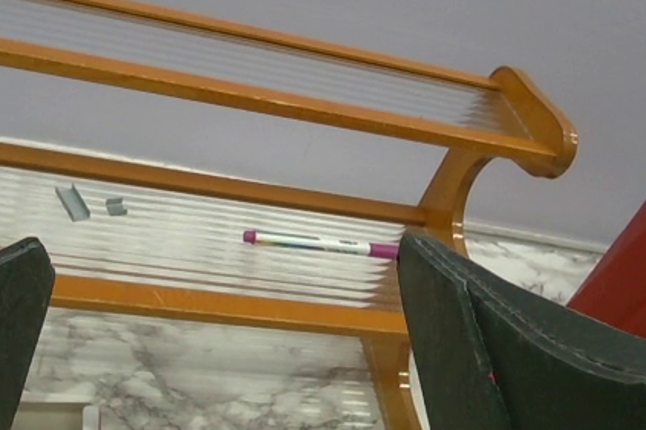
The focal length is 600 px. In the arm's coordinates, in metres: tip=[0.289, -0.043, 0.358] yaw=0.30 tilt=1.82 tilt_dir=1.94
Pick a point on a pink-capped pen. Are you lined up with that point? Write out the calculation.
Pink-capped pen: pixel (322, 244)
Spot straight below the gripper: below the picture
Error right in the picture ≈ 0.112 m
Error up in the picture ≈ 0.227 m
Picture right, in the arm's axes = (cos(yaw), sin(yaw)) = (cos(0.30), sin(0.30)) = (0.955, 0.296)
Picture up, in the arm's axes = (-sin(yaw), cos(yaw)) = (-0.296, 0.955)
Move = error right · picture right + error up · picture up = 0.112 · (0.955, 0.296) + 0.227 · (-0.296, 0.955) = (0.040, 0.250) m
Goal = tip + move = (0.289, -0.043) + (0.040, 0.250) = (0.329, 0.207) m
Length of the move = √(0.040² + 0.250²) = 0.253 m
Lined up (within 0.02 m)? 0.253 ≥ 0.02, so no
